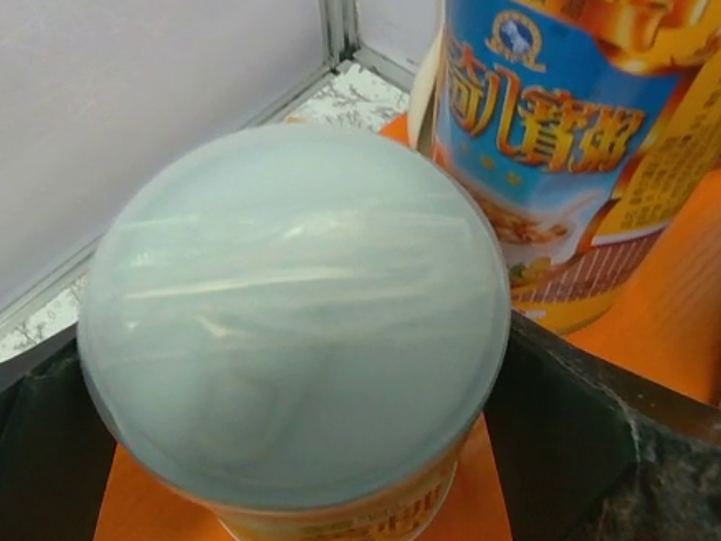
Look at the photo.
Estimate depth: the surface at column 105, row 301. 10.8 centimetres
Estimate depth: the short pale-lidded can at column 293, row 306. 10.3 centimetres
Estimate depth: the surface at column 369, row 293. 10.4 centimetres
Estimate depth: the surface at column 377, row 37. 75.1 centimetres
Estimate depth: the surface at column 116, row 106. 60.0 centimetres
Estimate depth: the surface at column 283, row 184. 11.5 centimetres
